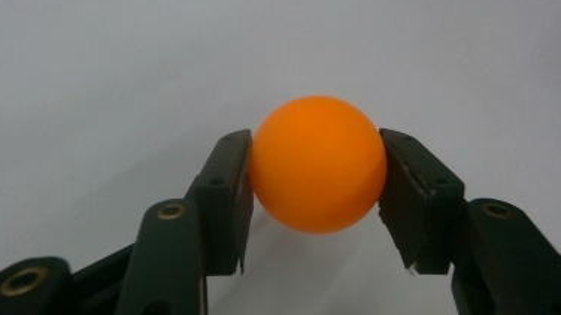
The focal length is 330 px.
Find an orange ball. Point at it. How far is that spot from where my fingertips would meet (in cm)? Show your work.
Where the fingertips would meet: at (311, 157), depth ≈ 11.4 cm
Orange ball: at (317, 166), depth ≈ 6.9 cm
Ahead = object depth − fingertip depth = 6.9 − 11.4 = -4.5 cm
Right of the fingertips ≈ -0.3 cm
Down from the fingertips ≈ -0.1 cm
Total distance = √(ahead² + right² + down²) = √((-4.5)² + (-0.3)² + (-0.1)²) = 4.5 cm
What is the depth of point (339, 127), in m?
0.07
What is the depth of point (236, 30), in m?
0.20
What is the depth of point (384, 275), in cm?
13.7
